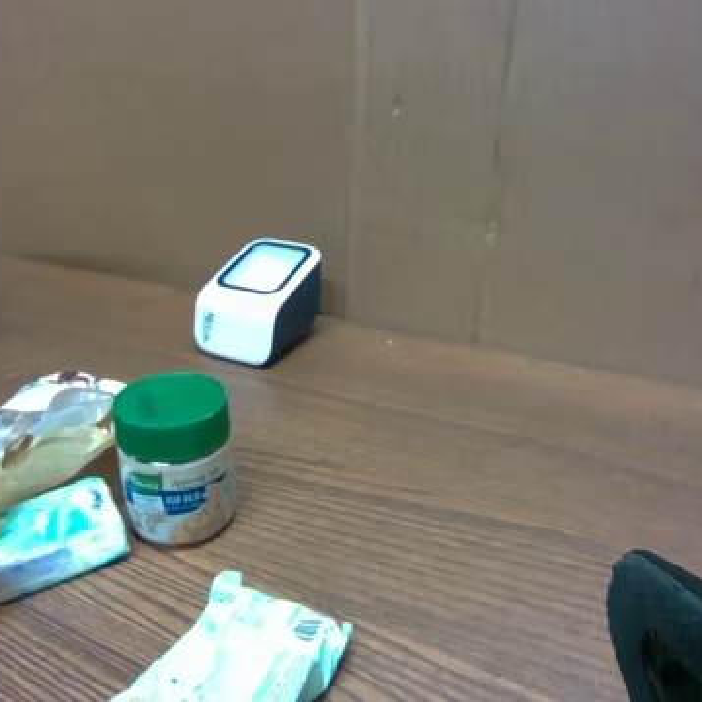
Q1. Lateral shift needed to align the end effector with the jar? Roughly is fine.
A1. Roughly 75 mm left for the jar.

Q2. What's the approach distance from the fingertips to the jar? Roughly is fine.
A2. About 223 mm, forward only.

